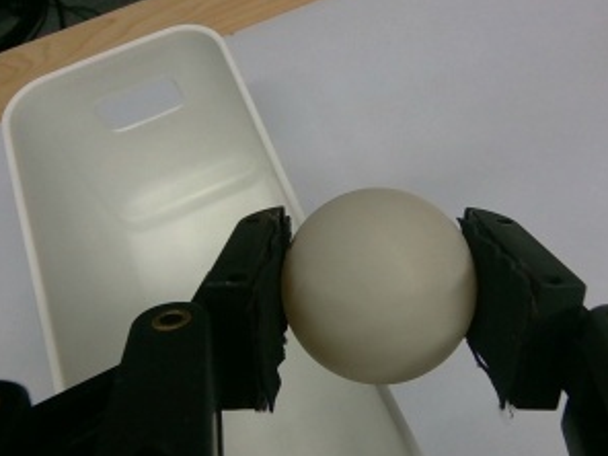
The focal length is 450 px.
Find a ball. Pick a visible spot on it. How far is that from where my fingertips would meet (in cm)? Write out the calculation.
Where the fingertips would meet: at (370, 259), depth ≈ 11.4 cm
Ball: at (378, 280), depth ≈ 8.3 cm
Ahead = object depth - fingertip depth = 8.3 - 11.4 = -3.1 cm
Right of the fingertips ≈ -0.1 cm
Down from the fingertips ≈ 0.2 cm
Total distance = √(ahead² + right² + down²) = √((-3.1)² + (-0.1)² + 0.2²) = 3.1 cm
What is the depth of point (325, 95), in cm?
29.5
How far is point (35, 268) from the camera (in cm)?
15.6
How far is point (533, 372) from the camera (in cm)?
7.6
